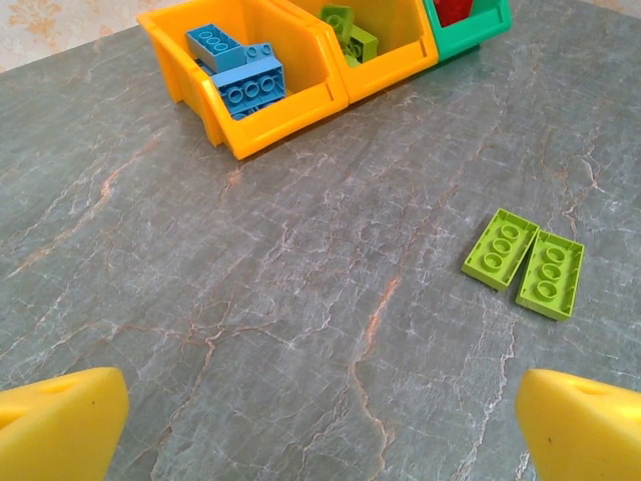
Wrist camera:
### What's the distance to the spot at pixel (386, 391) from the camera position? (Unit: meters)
About 0.235 meters from the camera.

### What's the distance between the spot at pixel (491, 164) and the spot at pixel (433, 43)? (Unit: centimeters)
About 14.6 centimeters.

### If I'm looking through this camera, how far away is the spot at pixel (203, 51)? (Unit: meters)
0.379 meters from the camera.

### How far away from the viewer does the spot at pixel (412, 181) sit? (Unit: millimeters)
340 millimeters from the camera.

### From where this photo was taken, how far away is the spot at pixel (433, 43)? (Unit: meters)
Its depth is about 0.399 meters.

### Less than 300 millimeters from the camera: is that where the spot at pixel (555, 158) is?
No

